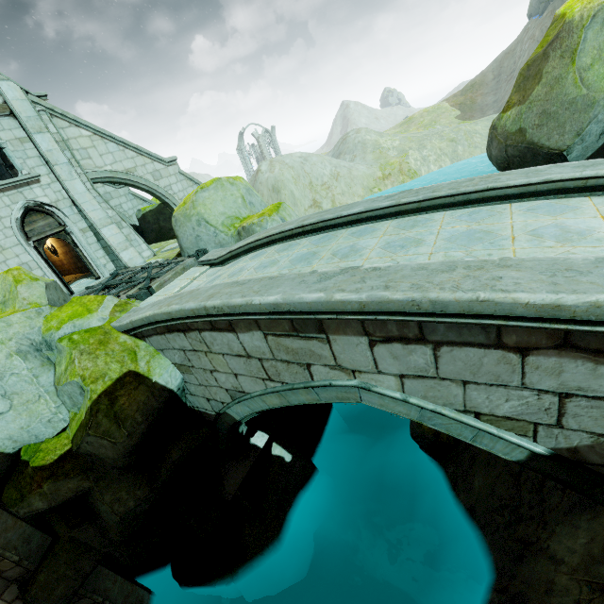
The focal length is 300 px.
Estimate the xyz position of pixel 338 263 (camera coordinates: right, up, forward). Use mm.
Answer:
(574, 604, 4773)

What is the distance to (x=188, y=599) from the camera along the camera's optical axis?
31.6 feet

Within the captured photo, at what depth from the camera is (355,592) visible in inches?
372

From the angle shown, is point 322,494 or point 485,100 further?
point 485,100

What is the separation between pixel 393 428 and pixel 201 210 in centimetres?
1183

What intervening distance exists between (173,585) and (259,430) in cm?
574

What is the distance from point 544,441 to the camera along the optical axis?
125 inches

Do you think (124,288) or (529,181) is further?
(124,288)

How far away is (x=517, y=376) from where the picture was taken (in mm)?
2885

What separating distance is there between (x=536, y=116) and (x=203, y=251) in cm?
952

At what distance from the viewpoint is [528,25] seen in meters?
47.7

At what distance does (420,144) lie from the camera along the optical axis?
146 ft

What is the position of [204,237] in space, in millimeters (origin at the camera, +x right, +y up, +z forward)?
(-3310, 2191, 10234)

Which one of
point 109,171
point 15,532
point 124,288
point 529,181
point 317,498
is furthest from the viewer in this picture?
point 109,171

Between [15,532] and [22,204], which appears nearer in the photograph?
[15,532]

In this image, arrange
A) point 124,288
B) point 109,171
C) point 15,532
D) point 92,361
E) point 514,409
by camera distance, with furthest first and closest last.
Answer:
point 109,171, point 124,288, point 15,532, point 92,361, point 514,409

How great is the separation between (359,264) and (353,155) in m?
49.6

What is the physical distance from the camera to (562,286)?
7.53 feet

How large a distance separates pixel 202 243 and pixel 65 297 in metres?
4.19

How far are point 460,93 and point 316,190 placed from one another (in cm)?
3693

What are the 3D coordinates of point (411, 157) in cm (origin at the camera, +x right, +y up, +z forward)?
(1584, 2087, 4350)

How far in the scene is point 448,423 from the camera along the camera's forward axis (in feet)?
11.9

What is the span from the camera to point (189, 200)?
10.2 meters
